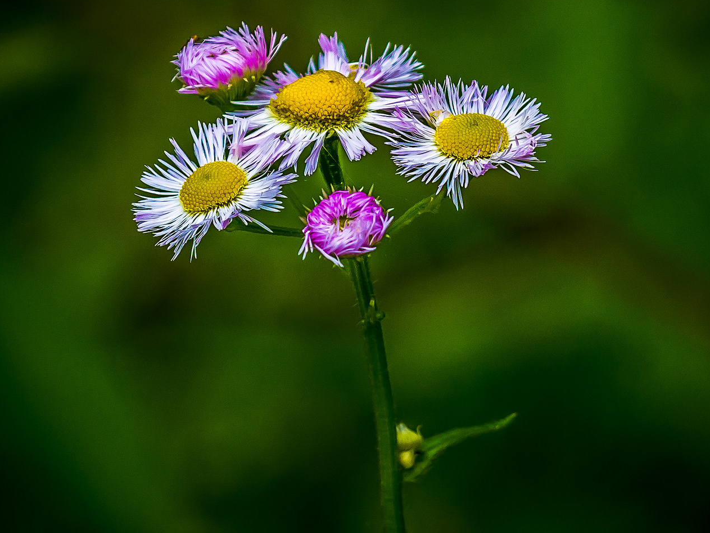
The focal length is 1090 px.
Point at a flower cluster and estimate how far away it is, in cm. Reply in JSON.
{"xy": [317, 124], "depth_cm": 8.3}
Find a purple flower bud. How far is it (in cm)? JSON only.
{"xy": [225, 62], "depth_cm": 8.3}
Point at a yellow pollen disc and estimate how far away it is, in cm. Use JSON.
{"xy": [321, 101], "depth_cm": 8.2}
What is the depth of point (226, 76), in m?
0.084
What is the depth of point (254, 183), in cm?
8.3
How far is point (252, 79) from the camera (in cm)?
8.6
